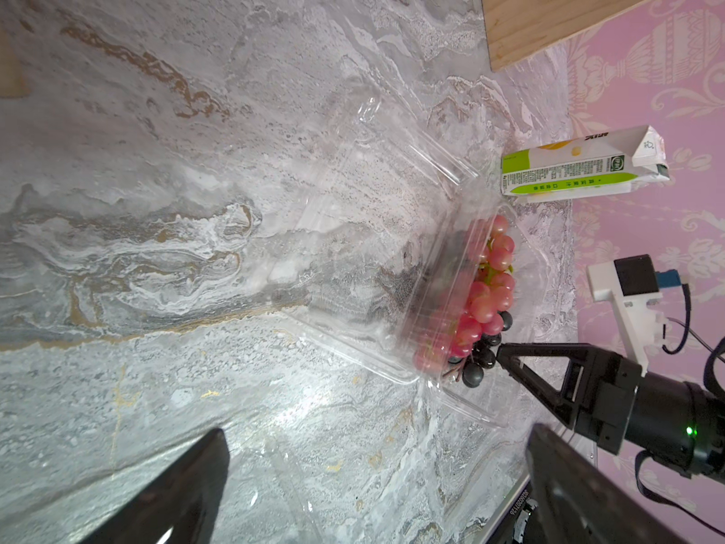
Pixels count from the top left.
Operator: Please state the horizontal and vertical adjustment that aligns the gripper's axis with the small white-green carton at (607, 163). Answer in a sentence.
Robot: Move the gripper 21.1 centimetres to the right and 4.1 centimetres up.
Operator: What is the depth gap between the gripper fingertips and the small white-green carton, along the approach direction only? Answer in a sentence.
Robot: The small white-green carton is 22.9 centimetres ahead.
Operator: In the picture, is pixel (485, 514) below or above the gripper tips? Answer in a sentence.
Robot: Pixel (485, 514) appears below the gripper tips in the picture.
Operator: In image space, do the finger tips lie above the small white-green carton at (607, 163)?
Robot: No.
